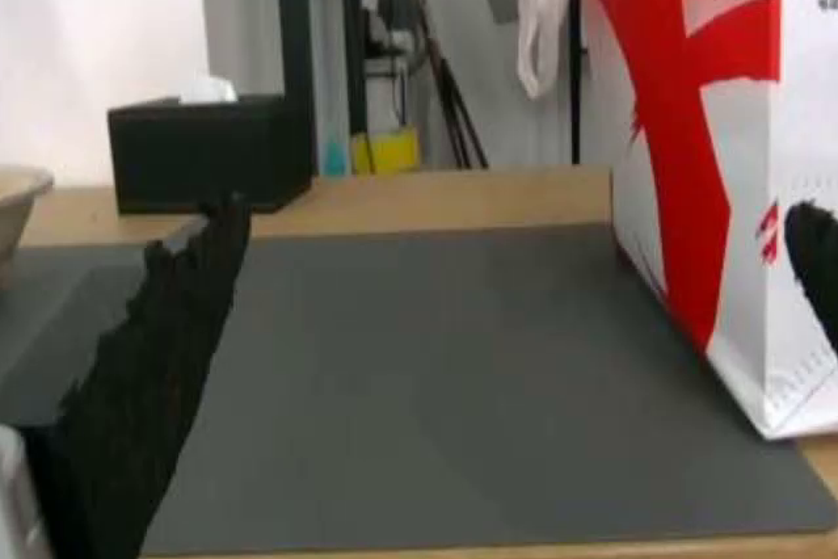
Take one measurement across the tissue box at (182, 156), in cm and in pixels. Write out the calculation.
True size ≈ 22.3 cm
Opposite edges: (113, 159), (312, 152)
Size in the image = sqrt((312 - 113)^2 + (159 - 152)^2) = 199 px
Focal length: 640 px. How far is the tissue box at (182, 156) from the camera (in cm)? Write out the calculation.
Depth = focal length * true size / size in the image = 640 * 22.3 / 199 = 71.7 cm
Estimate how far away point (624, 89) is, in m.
0.367
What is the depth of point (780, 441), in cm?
30.7
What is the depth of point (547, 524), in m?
0.269
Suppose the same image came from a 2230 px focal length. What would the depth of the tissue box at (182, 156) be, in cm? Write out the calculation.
Depth = focal length * true size / size in the image = 2230 * 22.3 / 199 = 249.9 cm
